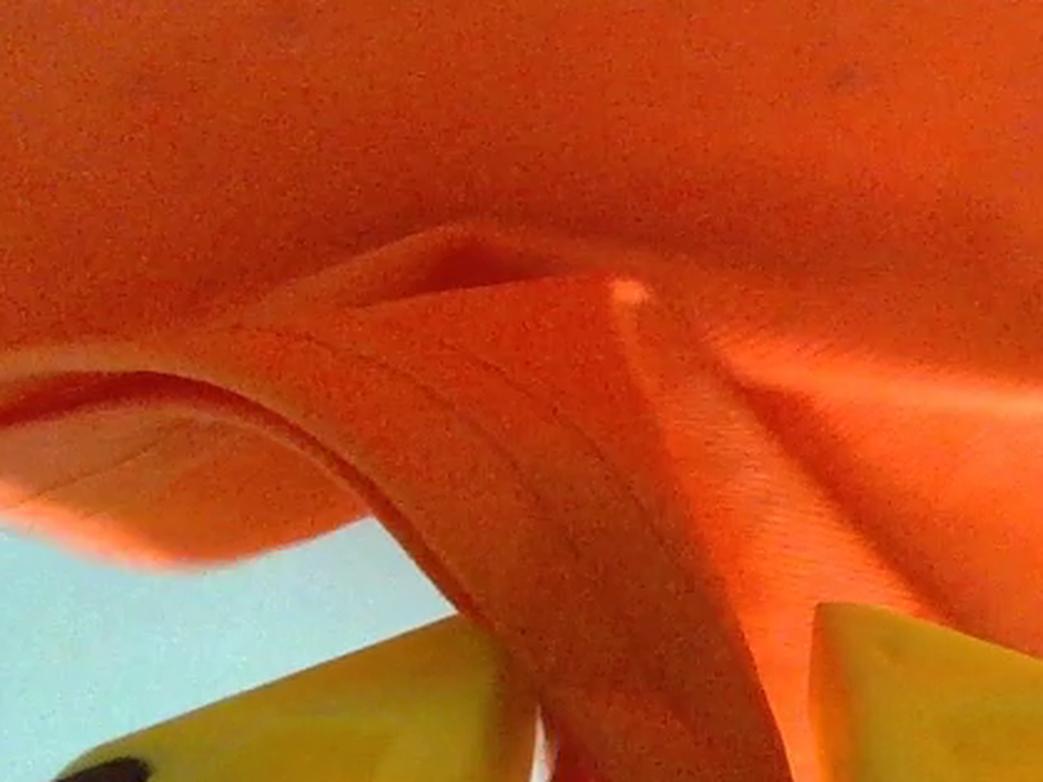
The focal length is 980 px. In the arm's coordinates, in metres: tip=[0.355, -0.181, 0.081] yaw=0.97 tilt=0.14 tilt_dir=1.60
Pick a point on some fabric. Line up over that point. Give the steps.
Fabric: pixel (934, 85)
Spot straight below the gripper: (672, 654)
Offset right in the image ≈ 0.043 m
Offset up in the image ≈ 0.044 m
Image right, in the arm's axes = (cos(yaw), sin(yaw)) = (cos(0.97), sin(0.97)) = (0.565, 0.825)
Image up, in the arm's axes = (-sin(yaw), cos(yaw)) = (-0.825, 0.565)
Move = offset right · image right + offset up · image up = 0.043 · (0.565, 0.825) + 0.044 · (-0.825, 0.565) = (-0.012, 0.060) m
Goal = tip + move = (0.355, -0.181) + (-0.012, 0.060) = (0.343, -0.121) m
Distance to move = √((-0.012)² + 0.060²) = 0.061 m
Lined up before moving (within 0.02 m)? 0.061 ≥ 0.02, so no
